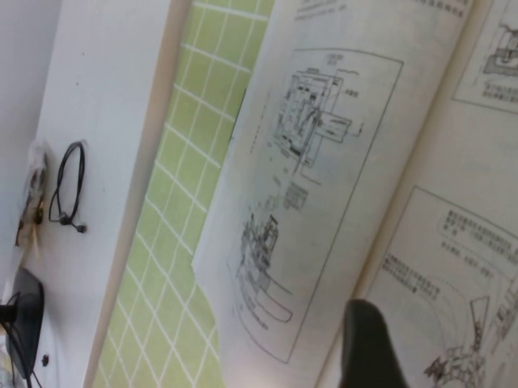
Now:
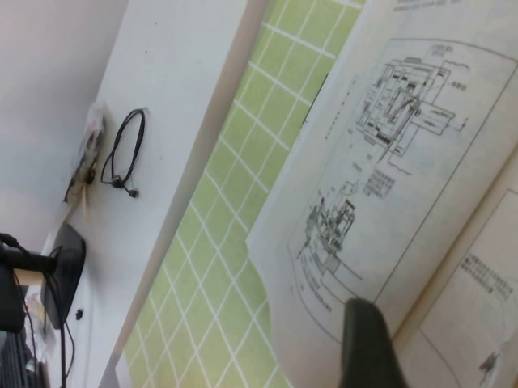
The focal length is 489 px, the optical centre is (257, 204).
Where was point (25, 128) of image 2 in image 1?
out of view
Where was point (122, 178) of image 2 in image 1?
[69, 214]
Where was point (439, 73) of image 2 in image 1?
[333, 82]
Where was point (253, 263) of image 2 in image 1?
[201, 286]
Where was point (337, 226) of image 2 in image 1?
[265, 242]
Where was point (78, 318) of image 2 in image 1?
[44, 365]
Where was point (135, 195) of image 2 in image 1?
[83, 230]
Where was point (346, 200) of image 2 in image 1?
[270, 216]
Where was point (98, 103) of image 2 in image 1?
[38, 141]
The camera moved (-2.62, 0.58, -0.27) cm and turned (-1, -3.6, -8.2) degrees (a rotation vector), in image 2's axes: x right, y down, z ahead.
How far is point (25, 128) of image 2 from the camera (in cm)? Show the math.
In image 1: out of view, so can't triangulate
Depth ≈ 111.3 cm
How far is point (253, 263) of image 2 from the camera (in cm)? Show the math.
In image 1: (201, 286)
Lens distortion: small
Corrected for the turn = (201, 286) rotated by (1, 3.6, 8.2) degrees = (222, 270)
Shift in x = 222 − 253 = -31 px
Pixels from centre = 222 − 257 = -35 px
Depth = (focal length × move right − pixels from centre × move ahead) ÷ shift = (489 × (-2.62) − (-35) × (-0.27)) ÷ (-31) = (-1281.18 − 9.45) ÷ (-31) = -1290.63 ÷ (-31) = 41.6 cm
